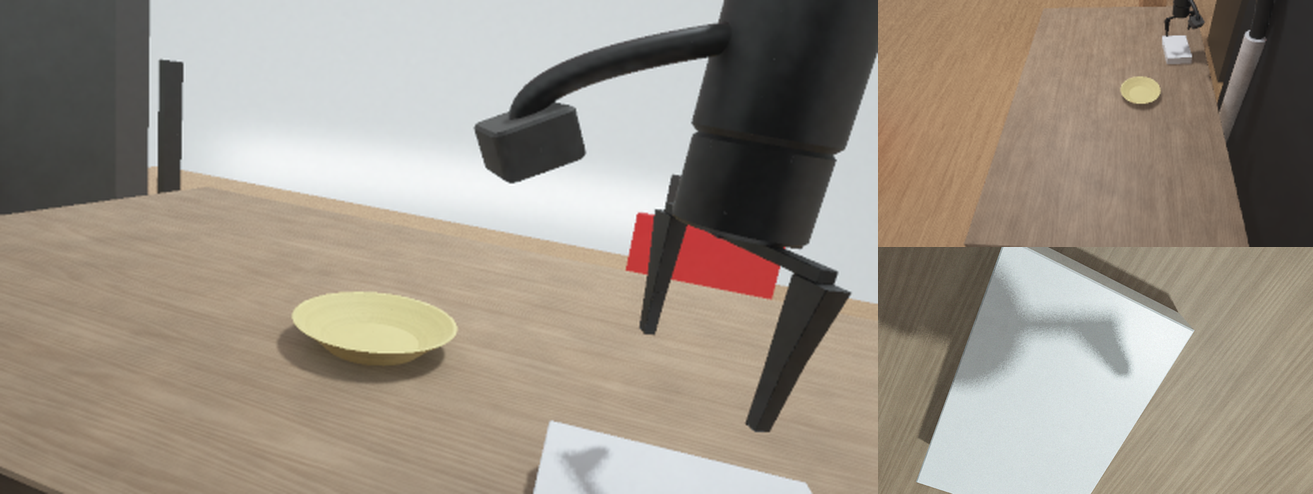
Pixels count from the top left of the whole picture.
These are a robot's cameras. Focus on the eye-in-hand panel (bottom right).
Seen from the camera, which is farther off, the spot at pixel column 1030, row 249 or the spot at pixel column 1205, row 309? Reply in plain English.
The spot at pixel column 1205, row 309, it's more distant.
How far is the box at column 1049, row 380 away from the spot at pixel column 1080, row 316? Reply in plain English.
Around 36mm.
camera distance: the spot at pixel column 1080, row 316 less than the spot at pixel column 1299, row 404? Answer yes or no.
yes
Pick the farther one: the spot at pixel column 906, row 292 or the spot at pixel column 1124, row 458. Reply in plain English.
That's the spot at pixel column 1124, row 458.
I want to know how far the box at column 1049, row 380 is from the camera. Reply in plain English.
Depth: 177mm.
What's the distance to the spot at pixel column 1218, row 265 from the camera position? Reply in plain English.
It's 187mm away.
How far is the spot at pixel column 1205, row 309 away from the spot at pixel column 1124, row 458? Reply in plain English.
That's roughly 110mm.
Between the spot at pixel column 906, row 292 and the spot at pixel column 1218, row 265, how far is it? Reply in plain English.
Looks like 165mm.
